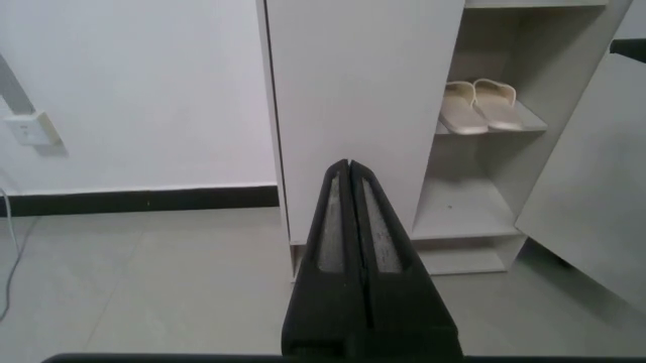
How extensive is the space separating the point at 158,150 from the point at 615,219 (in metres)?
0.84

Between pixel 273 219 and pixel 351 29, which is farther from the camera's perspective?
pixel 273 219

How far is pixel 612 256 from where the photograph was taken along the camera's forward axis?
48.5cm

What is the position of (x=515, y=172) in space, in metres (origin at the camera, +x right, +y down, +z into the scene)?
(0.375, -0.025, 0.626)

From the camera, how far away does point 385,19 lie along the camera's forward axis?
370 millimetres

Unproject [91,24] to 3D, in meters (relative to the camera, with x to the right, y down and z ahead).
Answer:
(-0.408, -0.288, 0.578)

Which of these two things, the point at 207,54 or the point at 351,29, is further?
the point at 207,54

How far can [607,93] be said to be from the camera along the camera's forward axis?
42.3cm

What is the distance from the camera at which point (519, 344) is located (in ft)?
1.97

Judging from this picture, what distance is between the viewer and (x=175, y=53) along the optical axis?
61.4cm

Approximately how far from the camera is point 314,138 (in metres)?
0.46

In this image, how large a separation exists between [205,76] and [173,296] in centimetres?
44.4

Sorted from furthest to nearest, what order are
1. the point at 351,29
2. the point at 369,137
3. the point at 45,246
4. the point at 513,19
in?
the point at 45,246 → the point at 513,19 → the point at 369,137 → the point at 351,29

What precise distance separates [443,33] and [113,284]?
0.75 metres

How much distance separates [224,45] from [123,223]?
49.3 centimetres

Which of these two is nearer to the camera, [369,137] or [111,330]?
[369,137]

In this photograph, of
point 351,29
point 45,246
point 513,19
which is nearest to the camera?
point 351,29

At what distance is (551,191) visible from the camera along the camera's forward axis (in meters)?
0.53

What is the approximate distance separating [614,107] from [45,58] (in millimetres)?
926

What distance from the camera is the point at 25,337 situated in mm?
604

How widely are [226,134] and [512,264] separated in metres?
0.69

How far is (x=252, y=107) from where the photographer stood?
68.1 centimetres

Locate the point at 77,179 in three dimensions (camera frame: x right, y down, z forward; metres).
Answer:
(-0.567, -0.014, 0.758)
